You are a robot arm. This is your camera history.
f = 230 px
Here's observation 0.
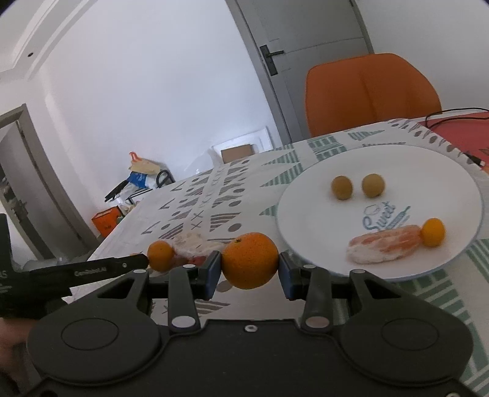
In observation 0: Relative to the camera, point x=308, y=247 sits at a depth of 0.177m.
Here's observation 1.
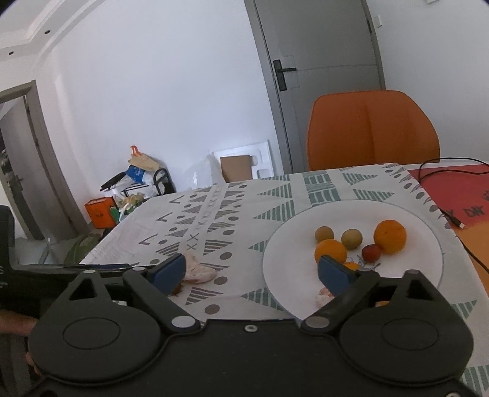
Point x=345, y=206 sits 0.301m from the camera.
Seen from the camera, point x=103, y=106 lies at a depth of 1.712m.
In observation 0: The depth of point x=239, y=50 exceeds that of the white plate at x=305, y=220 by 1.134m.
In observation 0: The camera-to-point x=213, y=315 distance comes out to 0.184m.
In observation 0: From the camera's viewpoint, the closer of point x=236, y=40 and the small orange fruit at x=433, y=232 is the small orange fruit at x=433, y=232.
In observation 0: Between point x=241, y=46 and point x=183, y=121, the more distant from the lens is point x=183, y=121.
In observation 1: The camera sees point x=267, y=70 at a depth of 1.416m.
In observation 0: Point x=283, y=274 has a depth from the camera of 0.107m.
